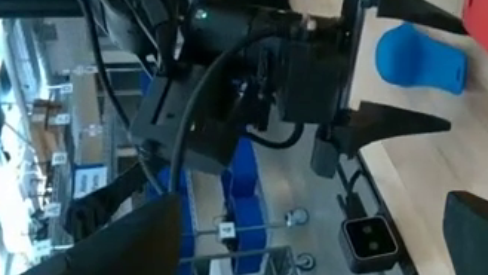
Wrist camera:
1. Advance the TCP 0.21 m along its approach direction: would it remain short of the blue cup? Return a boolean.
True
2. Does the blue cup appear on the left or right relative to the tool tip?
Right
